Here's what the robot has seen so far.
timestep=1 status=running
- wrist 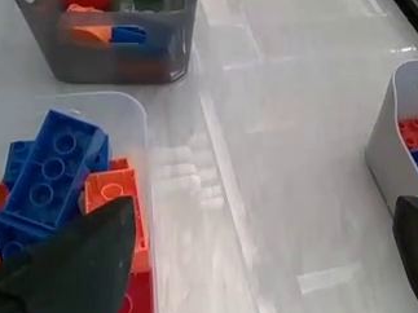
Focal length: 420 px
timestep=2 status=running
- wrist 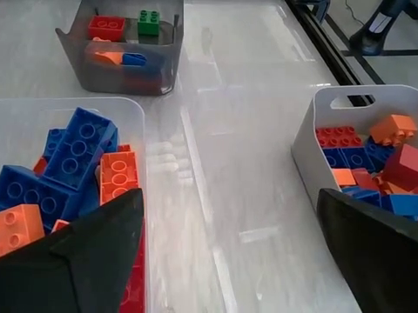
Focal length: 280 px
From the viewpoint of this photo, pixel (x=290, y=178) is 12.9 inches away.
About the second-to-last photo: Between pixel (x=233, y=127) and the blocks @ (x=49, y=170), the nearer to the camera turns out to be the blocks @ (x=49, y=170).
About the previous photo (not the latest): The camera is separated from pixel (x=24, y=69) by 15.6 inches.
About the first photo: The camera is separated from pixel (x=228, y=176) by 13.0 inches.
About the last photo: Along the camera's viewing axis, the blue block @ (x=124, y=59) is 13.2 inches out.
